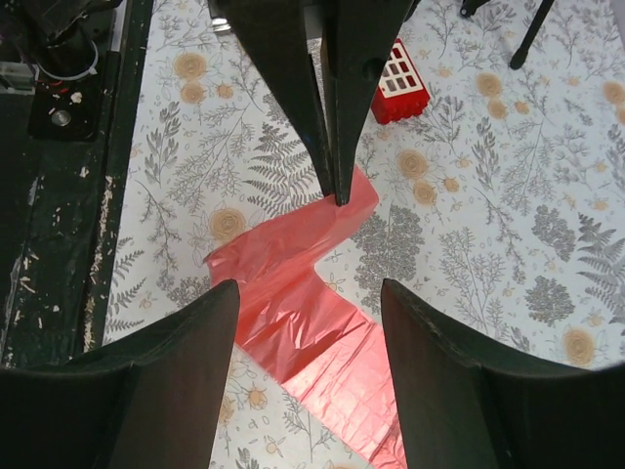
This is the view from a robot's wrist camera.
Give me the depth of the spot at (347, 333). around 16.1 inches
Give me the depth of the spot at (58, 251). around 15.6 inches
Give me the depth of the spot at (246, 144). around 18.0 inches
Give me the depth of the spot at (538, 215). around 19.1 inches
Give me the depth of the spot at (386, 264). around 17.2 inches
Give me the depth of the spot at (459, 161). around 19.3 inches
how far the spot at (246, 144) from the spot at (538, 215) around 14.8 inches
